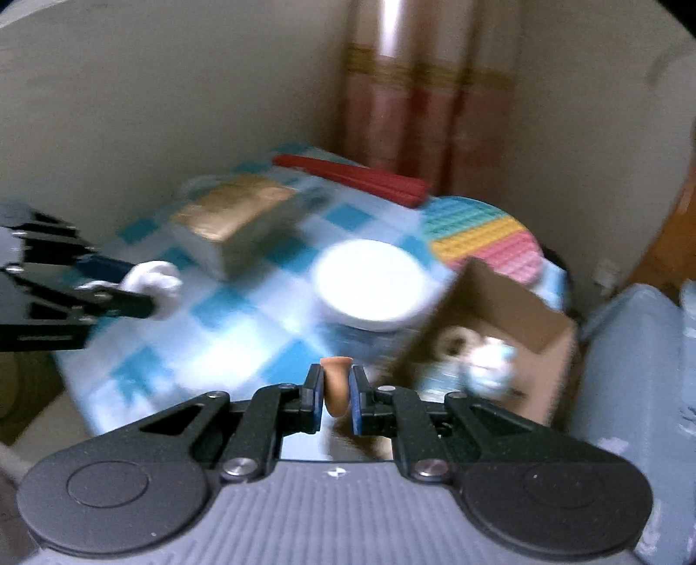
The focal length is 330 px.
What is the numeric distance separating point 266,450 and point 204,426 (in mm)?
20

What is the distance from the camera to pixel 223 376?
0.890 ft

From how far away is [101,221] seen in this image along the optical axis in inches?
14.13

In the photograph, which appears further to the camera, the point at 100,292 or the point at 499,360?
the point at 499,360

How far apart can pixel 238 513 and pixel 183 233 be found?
35.7 centimetres

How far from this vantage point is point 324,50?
0.500 m

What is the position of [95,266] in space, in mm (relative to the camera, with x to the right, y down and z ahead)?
(-165, -21, 173)

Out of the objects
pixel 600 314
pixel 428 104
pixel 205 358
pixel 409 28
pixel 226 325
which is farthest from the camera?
pixel 600 314

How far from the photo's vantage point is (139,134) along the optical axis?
13.31 inches

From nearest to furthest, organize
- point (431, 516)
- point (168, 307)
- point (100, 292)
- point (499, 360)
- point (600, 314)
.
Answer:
point (431, 516) < point (100, 292) < point (168, 307) < point (499, 360) < point (600, 314)

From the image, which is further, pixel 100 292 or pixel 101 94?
pixel 101 94

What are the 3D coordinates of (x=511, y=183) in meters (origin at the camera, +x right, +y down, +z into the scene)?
(0.593, -0.397, 0.957)

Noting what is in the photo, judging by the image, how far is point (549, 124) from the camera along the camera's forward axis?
75.1 cm

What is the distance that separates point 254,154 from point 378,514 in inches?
23.66

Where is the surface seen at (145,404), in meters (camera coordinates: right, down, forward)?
(-0.174, 0.095, 0.241)

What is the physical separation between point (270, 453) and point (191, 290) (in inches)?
12.18

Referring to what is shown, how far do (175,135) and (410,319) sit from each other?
0.414 meters

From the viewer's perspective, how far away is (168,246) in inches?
14.85

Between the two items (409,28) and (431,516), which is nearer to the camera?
(431,516)

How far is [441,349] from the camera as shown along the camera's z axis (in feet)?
0.941

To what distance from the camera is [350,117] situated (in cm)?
64.8

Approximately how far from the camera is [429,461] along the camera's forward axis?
0.202 feet

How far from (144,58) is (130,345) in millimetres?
356
